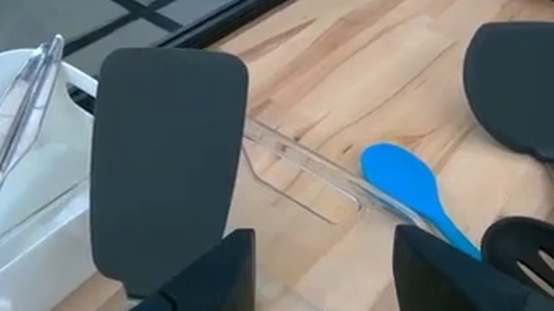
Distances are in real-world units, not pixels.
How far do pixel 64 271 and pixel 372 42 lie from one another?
346 millimetres

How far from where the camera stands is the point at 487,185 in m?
0.366

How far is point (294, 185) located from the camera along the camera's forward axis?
1.210 ft

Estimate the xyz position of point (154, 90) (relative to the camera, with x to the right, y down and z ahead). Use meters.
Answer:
(-0.061, -0.033, 0.260)

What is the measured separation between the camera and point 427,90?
0.446 meters

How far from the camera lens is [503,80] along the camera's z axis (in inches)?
15.45

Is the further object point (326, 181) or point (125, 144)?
point (326, 181)

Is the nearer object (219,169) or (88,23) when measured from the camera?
(219,169)

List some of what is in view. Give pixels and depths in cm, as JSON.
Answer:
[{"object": "black spatula", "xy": [168, 157], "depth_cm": 25.4}]

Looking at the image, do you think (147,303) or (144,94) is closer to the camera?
(147,303)

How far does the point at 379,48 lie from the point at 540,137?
17.2cm

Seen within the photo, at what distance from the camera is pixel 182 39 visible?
0.481m

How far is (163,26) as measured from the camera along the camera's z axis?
7.084ft

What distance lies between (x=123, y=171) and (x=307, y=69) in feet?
0.829

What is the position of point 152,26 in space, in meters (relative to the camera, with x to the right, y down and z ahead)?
(-0.517, -0.538, 2.160)

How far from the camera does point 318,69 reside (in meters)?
0.469

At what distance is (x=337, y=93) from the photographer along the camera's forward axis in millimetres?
444

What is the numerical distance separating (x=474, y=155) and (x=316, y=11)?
0.240 metres
